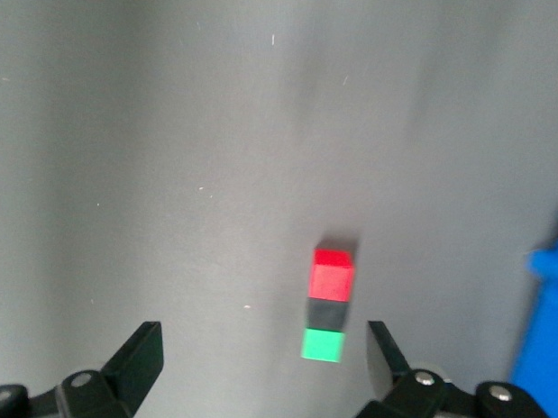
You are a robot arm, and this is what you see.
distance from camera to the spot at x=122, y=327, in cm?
38.4 cm or so.

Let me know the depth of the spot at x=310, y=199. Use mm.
It's roughly 332 mm from the lens.

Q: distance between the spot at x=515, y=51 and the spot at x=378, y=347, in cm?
My estimate is 29.0 cm.

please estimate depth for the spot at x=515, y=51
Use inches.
I'd say 11.3 in.

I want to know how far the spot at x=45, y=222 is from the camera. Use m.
Its depth is about 0.353 m.

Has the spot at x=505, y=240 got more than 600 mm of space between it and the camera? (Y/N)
N

